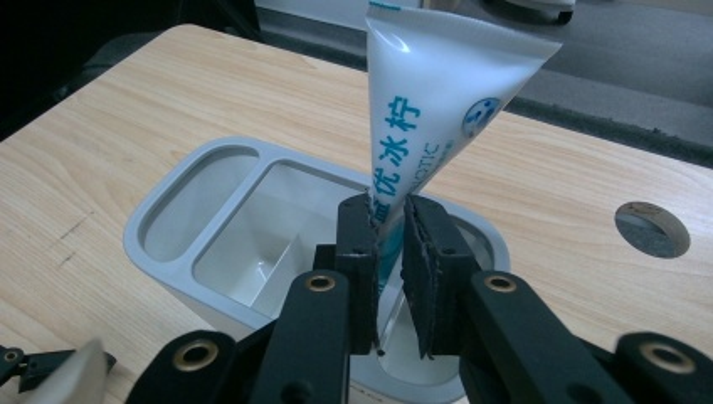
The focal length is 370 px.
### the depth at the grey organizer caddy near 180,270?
5.5 in

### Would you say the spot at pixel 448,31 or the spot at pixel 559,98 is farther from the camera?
The spot at pixel 559,98

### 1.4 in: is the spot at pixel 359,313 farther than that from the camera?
Yes

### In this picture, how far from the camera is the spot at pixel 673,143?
44.3 in

